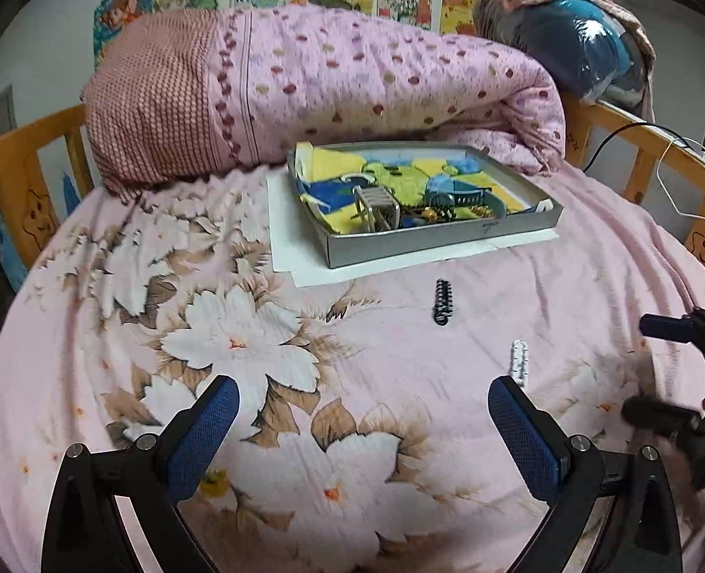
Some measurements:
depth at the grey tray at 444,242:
0.300 m
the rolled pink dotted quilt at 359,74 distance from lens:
0.363 m
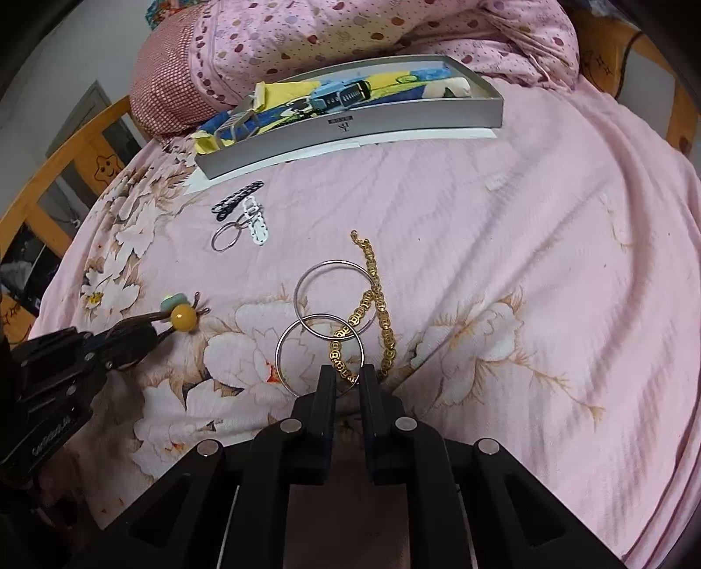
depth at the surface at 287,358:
0.135 m
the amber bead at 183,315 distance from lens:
0.148 m
